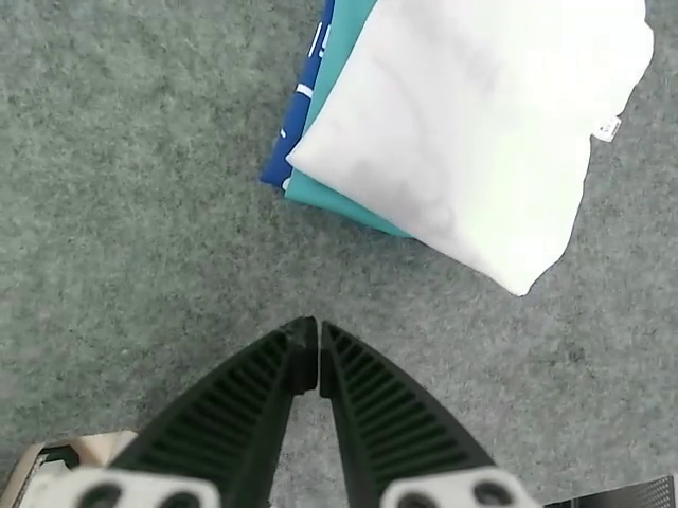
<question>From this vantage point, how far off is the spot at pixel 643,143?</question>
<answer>32.7 centimeters</answer>
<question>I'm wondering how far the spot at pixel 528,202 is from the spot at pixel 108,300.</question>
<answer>22.0 centimeters</answer>
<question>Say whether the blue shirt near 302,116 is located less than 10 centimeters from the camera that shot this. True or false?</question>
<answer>false</answer>
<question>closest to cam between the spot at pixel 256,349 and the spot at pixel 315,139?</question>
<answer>the spot at pixel 256,349</answer>
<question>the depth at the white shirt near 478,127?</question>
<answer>23.4 centimeters</answer>
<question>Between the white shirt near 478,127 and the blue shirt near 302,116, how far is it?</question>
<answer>8.9 centimeters</answer>
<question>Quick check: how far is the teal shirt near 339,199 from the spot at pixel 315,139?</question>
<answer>3.3 centimeters</answer>
